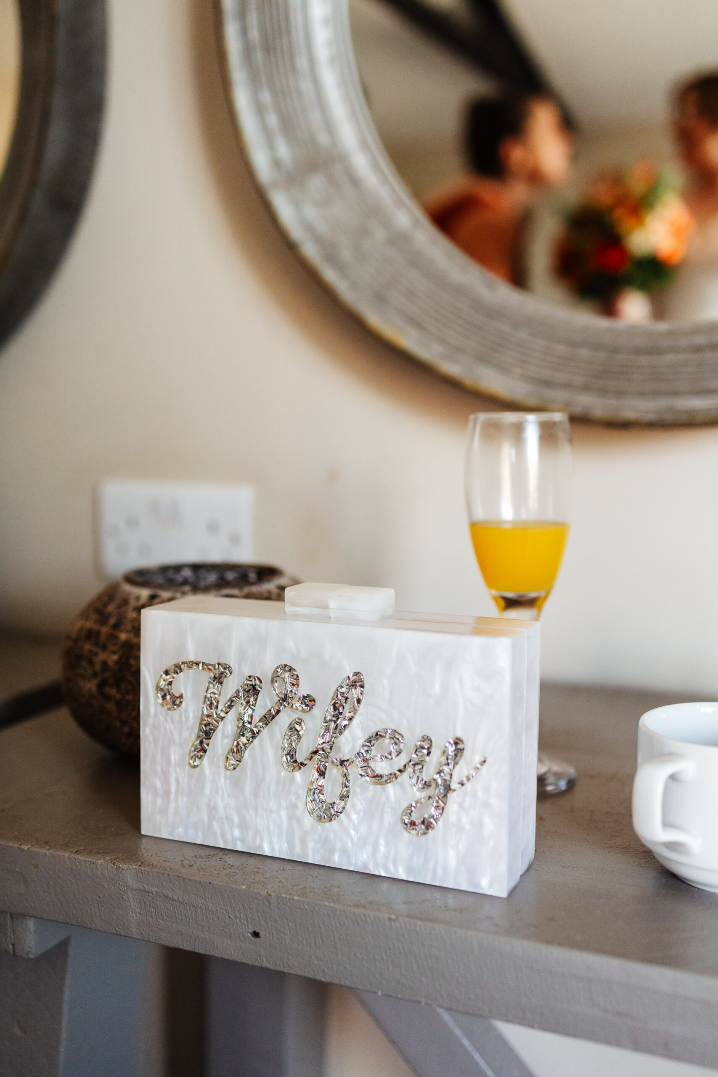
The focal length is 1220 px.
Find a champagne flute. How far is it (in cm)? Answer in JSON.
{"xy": [521, 518], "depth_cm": 75.4}
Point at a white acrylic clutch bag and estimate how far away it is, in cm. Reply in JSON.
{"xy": [345, 733], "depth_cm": 62.3}
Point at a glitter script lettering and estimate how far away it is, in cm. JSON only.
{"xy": [324, 745], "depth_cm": 62.7}
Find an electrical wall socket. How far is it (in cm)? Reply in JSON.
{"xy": [171, 523], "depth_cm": 101.1}
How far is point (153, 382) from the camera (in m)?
1.023
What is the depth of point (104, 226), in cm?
102.5
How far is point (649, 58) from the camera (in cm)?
82.6
